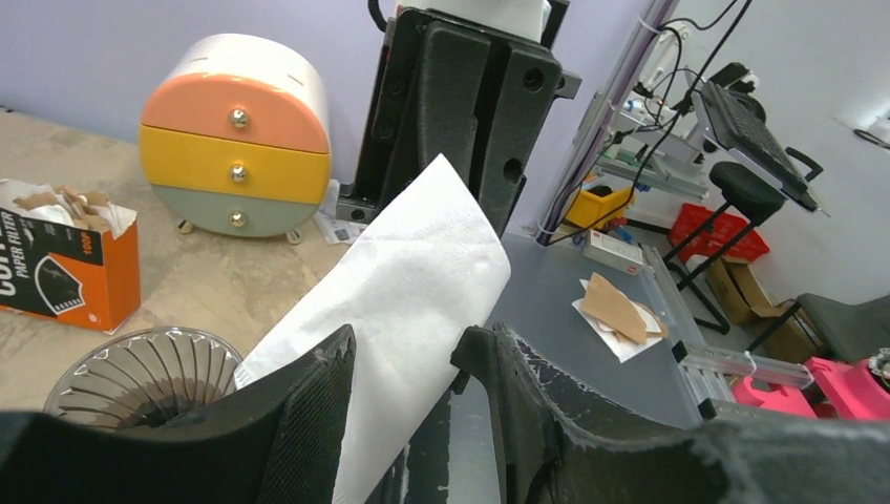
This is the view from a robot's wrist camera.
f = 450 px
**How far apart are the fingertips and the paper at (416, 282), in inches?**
~0.7 in.

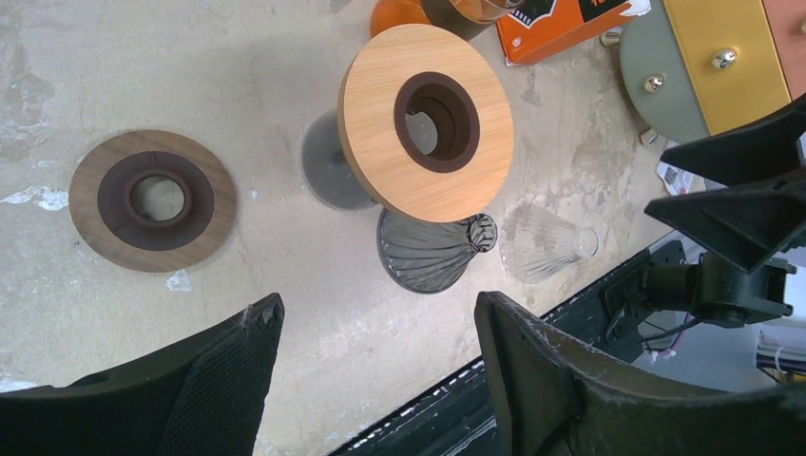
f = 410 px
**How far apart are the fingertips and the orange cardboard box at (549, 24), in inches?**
~15.3 in.

